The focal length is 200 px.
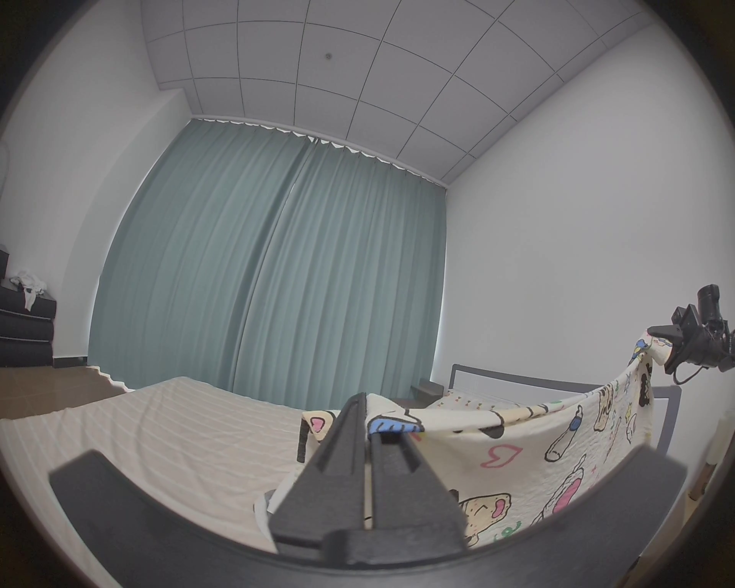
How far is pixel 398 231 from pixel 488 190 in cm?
94.9

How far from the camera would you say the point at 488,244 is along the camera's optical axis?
4.742ft

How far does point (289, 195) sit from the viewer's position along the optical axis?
5.333 feet

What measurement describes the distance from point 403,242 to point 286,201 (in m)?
1.161

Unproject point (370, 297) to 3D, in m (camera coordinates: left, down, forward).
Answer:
(-0.027, 0.034, 1.675)

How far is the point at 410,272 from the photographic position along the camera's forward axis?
1.866m

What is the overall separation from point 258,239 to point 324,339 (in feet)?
3.202

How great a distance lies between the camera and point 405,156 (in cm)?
196.6

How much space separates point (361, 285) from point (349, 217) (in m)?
0.659

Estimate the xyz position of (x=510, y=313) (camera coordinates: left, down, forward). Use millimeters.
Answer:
(-931, 130, 1108)

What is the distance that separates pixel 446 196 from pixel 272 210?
201.4cm

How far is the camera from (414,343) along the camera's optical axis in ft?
5.796

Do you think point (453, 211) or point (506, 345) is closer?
point (506, 345)

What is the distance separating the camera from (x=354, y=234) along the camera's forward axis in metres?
1.754

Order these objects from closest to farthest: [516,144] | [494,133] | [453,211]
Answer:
[516,144] < [494,133] < [453,211]

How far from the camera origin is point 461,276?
1711 millimetres

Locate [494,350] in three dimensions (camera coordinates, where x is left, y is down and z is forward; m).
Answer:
(-0.852, 0.382, 1.156)

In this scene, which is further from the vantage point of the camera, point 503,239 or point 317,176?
point 317,176

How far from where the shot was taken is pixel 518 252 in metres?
1.138

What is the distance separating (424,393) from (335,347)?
0.882 metres

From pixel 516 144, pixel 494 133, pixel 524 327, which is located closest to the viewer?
pixel 524 327

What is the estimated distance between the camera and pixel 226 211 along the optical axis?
1.422 metres

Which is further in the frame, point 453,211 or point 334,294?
point 453,211
